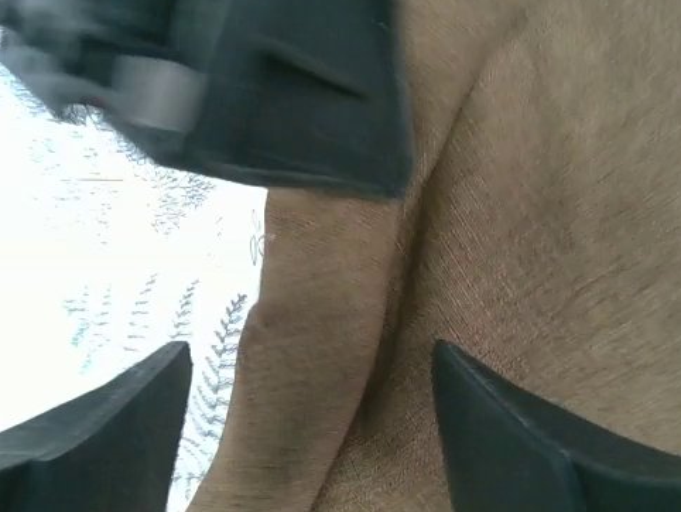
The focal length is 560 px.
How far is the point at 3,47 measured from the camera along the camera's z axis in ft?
0.357

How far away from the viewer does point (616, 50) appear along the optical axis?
0.157m

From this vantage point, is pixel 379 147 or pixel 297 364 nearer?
pixel 379 147

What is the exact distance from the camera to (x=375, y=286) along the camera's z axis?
15.6 cm

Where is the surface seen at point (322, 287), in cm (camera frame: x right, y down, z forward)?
(-0.5, 0.9, 15.4)

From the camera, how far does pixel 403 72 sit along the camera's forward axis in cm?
13.4

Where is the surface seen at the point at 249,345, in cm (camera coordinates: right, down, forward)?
(-2.7, 2.7, 16.4)

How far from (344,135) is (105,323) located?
0.443ft

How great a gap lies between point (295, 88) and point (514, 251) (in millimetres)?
85

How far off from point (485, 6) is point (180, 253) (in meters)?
0.126

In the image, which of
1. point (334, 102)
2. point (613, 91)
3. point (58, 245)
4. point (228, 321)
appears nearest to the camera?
point (334, 102)

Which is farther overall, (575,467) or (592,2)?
(592,2)

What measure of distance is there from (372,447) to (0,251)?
174 mm

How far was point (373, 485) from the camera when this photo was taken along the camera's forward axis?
0.178 m

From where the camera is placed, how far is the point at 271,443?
16.4 cm

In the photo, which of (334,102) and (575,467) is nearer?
(575,467)

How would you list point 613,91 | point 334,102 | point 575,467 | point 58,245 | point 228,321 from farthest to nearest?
point 58,245 > point 228,321 > point 613,91 > point 334,102 > point 575,467

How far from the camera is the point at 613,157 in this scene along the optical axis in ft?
0.517

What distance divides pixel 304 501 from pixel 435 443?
0.149 feet

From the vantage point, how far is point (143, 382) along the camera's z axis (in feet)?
0.353

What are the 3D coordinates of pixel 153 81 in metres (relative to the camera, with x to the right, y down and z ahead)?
(-0.026, -0.024, 0.077)

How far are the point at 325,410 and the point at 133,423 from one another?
74 mm

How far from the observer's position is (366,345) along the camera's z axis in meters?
0.161
